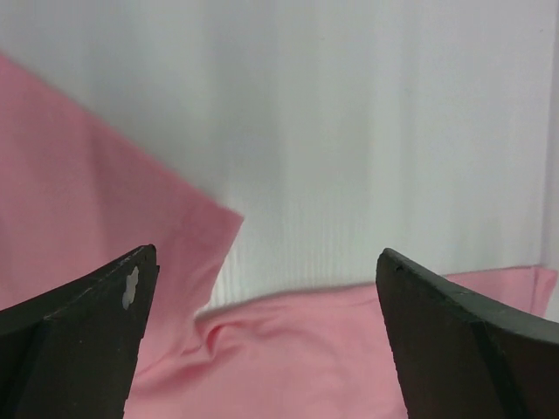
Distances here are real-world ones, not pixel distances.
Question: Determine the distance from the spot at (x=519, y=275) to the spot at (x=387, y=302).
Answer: 300 millimeters

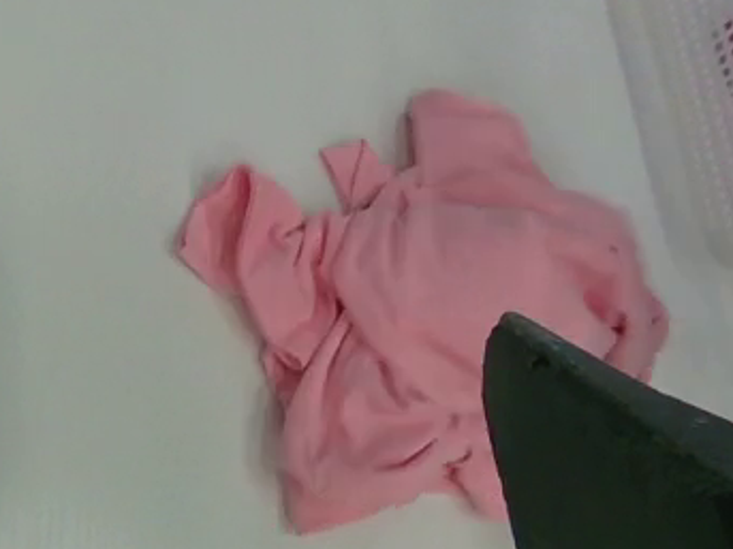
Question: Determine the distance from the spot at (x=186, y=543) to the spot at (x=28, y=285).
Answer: 123 millimeters

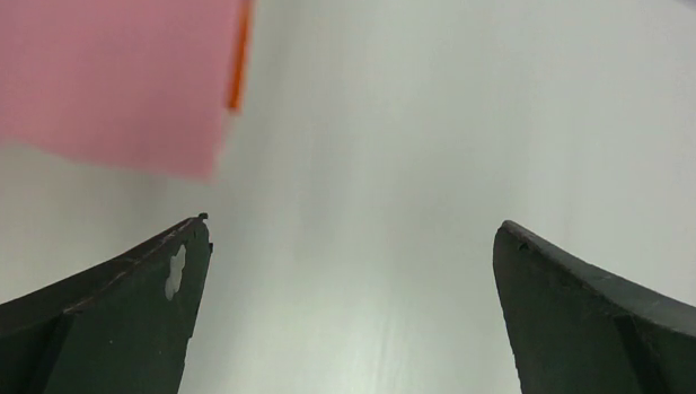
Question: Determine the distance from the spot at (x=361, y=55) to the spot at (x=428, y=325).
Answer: 218 millimeters

